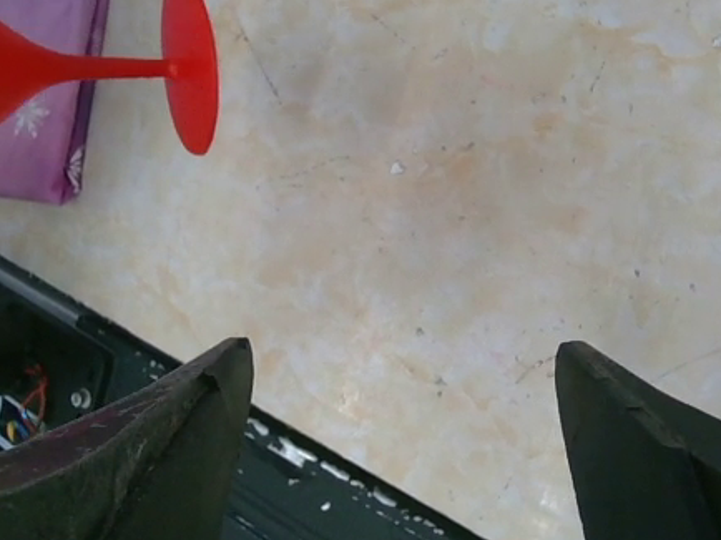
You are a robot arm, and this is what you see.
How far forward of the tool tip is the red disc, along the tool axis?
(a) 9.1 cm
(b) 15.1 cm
b
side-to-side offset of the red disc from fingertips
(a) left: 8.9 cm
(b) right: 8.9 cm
a
